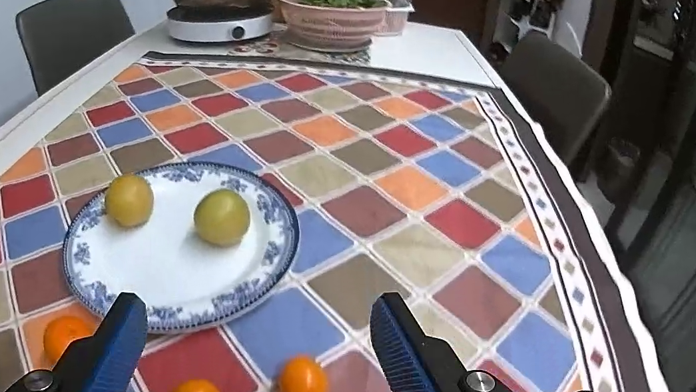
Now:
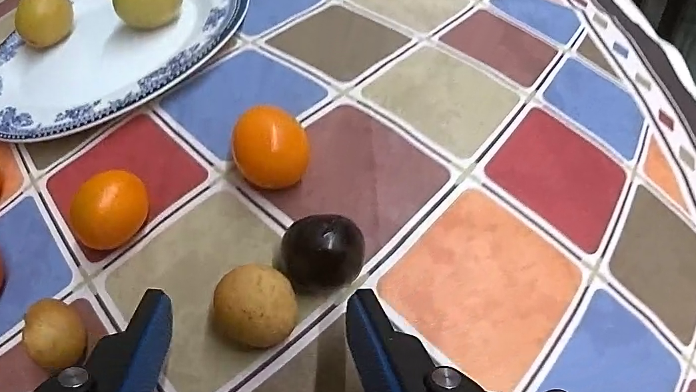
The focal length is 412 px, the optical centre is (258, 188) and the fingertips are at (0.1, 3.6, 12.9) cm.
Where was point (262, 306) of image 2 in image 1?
out of view
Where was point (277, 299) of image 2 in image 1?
out of view
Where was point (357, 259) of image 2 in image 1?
out of view
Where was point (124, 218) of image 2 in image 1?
out of view
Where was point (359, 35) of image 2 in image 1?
[375, 287]
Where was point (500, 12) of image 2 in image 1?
[486, 267]
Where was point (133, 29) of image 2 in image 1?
[204, 240]
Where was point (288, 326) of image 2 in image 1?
out of view
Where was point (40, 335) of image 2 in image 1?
out of view
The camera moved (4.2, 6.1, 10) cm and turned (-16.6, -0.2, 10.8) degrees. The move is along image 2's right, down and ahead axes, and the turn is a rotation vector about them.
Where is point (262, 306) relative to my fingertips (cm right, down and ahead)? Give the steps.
In image 1: out of view, so can't triangulate
Estimated depth ≈ 12.4 cm
Right of the camera = (x - centre x) × depth / focal length = (262 - 258) × 12.4 / 412 = 0.1 cm
Down from the camera = (y - centre y) × depth / focal length = (306 - 188) × 12.4 / 412 = 3.6 cm
From the fingertips = (right, down, depth) - fingertips = (0.1, 3.6, 12.4) - (0.1, 3.6, 12.9) = (0.0, 0.0, -0.5) cm
Between the fingers? yes
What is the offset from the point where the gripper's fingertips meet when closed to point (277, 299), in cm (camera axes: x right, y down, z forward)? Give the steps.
In image 1: out of view, so can't triangulate
Estimated depth ≈ 12.5 cm
Right of the camera = (x - centre x) × depth / focal length = (277 - 258) × 12.5 / 412 = 0.6 cm
Down from the camera = (y - centre y) × depth / focal length = (299 - 188) × 12.5 / 412 = 3.4 cm
From the fingertips = (right, down, depth) - fingertips = (0.6, 3.4, 12.5) - (0.1, 3.6, 12.9) = (0.5, -0.2, -0.4) cm
Between the fingers? yes
